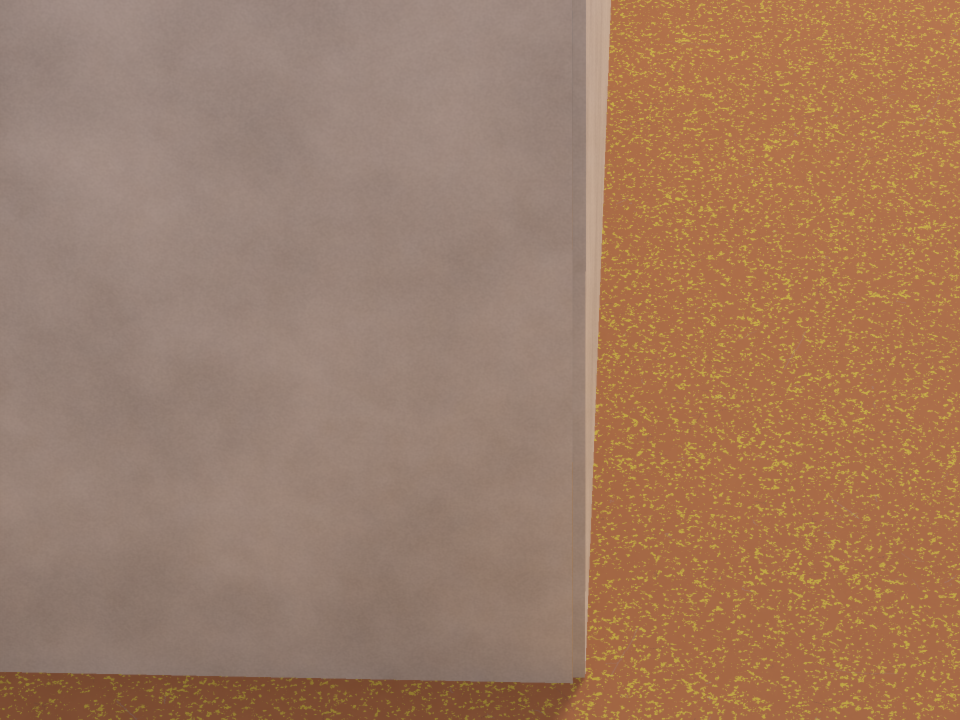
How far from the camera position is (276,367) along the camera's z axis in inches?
36.42

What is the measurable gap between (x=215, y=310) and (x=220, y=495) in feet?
0.205

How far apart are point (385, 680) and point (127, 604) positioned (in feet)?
0.255

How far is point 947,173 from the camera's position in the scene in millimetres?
1206

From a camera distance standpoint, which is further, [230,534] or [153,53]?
[230,534]

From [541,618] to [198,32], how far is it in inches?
8.20

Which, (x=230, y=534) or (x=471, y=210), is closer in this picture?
(x=471, y=210)

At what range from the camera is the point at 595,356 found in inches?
42.54

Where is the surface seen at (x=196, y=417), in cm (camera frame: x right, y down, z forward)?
(-7.8, 1.6, 93.6)

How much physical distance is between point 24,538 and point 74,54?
160 mm

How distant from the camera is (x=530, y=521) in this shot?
0.951m

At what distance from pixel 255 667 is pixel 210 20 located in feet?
0.700

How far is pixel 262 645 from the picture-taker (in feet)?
3.221

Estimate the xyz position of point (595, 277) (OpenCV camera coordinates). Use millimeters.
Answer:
(36, -26, 1058)

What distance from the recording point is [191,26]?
0.865m

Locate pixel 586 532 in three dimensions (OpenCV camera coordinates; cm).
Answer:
(3.0, 4.9, 97.3)

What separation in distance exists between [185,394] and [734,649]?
183 millimetres

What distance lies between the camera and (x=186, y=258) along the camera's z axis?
90.6 centimetres

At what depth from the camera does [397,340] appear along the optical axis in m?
0.918

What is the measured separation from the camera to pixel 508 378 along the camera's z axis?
923mm
